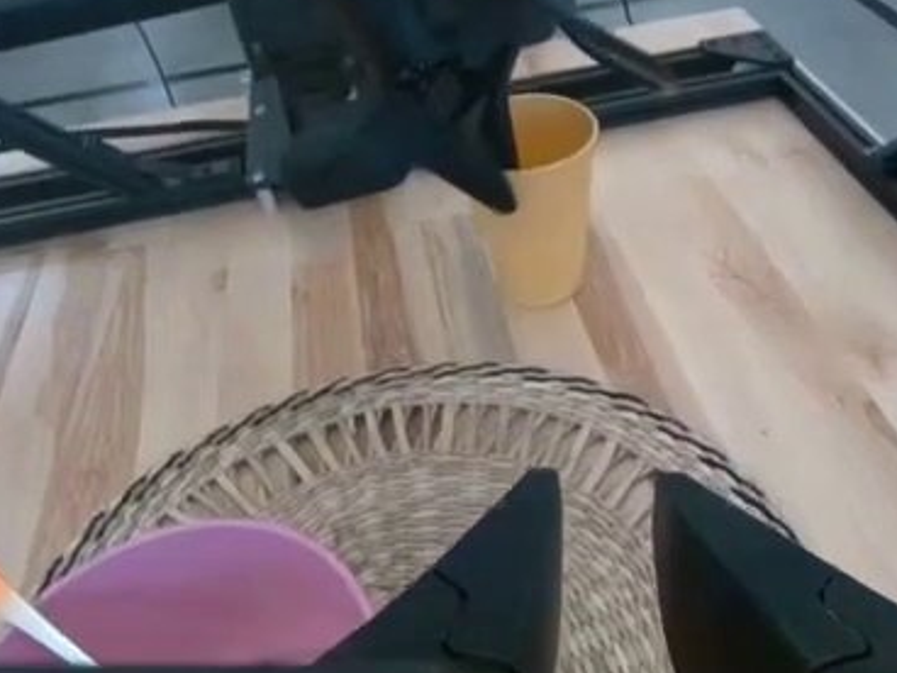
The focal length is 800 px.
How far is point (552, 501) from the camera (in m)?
0.096
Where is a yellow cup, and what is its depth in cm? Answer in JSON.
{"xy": [535, 240], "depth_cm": 44.1}
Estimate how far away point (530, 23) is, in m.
0.350
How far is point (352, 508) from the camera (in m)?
0.392
